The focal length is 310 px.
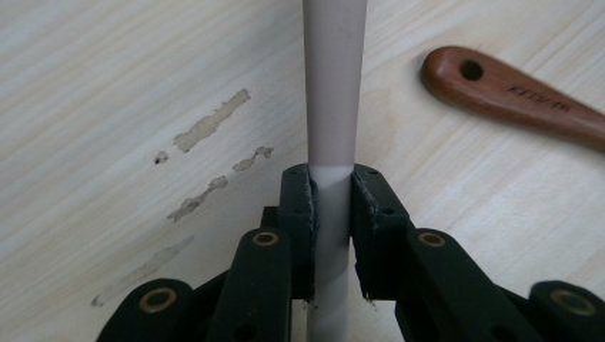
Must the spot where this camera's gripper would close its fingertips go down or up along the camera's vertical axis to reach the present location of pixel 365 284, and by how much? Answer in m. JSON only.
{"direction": "down", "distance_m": 0.022}

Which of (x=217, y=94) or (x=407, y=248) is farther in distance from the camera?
(x=217, y=94)

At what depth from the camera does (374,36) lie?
14.0 cm

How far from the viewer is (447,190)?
13.3 centimetres

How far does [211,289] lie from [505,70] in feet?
0.442

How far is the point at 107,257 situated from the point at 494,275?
161mm

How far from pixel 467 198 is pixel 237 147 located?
0.331ft

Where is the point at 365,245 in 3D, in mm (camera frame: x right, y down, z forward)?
(17, 20, 81)

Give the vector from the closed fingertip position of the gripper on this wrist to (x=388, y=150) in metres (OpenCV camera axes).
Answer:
(0.028, -0.016, 0.020)

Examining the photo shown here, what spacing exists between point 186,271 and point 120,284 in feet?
0.089

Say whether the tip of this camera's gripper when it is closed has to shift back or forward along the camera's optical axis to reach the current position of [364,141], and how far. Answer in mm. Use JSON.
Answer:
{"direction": "forward", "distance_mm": 21}

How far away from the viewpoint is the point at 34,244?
4.99 inches

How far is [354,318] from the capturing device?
4.97 inches

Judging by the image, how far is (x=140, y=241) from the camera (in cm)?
12.8

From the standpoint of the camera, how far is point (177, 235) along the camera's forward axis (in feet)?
0.421

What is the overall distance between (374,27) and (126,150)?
0.401ft

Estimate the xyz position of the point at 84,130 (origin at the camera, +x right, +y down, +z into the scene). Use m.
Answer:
(-0.094, -0.018, 0.133)

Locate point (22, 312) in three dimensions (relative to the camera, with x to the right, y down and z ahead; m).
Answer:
(-0.112, 0.057, 0.124)

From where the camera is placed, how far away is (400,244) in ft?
0.248

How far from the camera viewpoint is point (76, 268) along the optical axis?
0.126 metres

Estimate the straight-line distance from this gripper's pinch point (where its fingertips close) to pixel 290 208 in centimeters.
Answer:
3.8

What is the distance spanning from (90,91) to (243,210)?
0.281 ft

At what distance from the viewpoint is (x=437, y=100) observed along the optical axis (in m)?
0.137

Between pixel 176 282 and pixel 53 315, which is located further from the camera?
pixel 53 315
